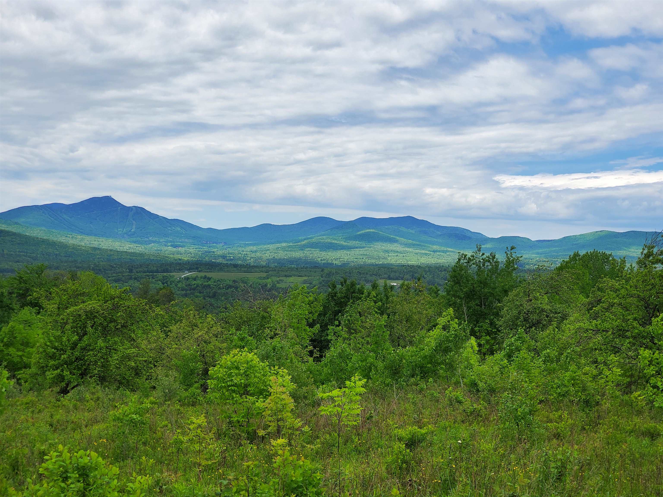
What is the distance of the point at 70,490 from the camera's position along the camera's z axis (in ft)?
14.2

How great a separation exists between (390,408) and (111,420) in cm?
804

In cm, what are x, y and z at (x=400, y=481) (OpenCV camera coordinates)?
(122, 412, 675)

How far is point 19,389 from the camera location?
21.5 meters

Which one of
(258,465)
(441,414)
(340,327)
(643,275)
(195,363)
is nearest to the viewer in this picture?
(258,465)

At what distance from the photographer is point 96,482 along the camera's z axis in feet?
14.7

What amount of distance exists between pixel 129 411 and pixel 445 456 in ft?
25.9

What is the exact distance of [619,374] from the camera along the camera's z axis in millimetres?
11797

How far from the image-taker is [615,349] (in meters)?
13.4

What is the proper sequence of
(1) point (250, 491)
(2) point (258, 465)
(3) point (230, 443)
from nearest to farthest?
1. (1) point (250, 491)
2. (2) point (258, 465)
3. (3) point (230, 443)

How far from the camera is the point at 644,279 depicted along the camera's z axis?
14.2m

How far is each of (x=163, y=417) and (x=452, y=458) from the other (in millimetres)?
8734

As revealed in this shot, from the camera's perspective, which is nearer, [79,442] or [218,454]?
[218,454]

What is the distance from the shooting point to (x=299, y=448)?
823cm

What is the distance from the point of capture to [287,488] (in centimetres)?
515

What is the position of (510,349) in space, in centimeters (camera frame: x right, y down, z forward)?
(868, 491, 1848)

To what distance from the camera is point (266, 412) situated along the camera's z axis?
8.26 m

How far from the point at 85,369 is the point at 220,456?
18.1 meters

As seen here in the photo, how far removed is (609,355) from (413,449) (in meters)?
8.97

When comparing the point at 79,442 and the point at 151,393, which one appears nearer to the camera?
the point at 79,442

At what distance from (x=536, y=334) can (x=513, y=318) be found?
4.28 meters

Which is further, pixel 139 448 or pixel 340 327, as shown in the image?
pixel 340 327

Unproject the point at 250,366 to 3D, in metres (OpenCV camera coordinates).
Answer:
(-2.17, 3.15, 10.13)
